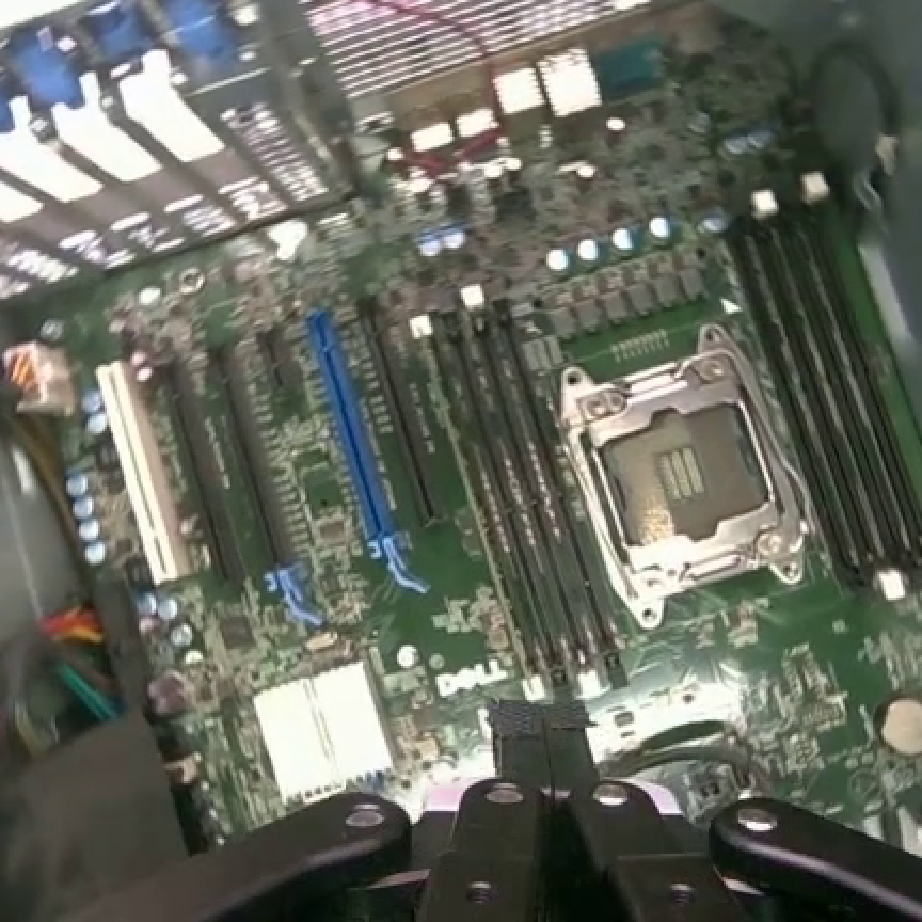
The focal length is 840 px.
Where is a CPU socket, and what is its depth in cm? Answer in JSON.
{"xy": [692, 485], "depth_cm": 32.0}
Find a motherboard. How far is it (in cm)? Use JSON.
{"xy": [545, 421], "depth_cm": 32.4}
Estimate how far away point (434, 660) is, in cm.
32.0
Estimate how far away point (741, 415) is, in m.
0.319
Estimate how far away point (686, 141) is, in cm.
33.0
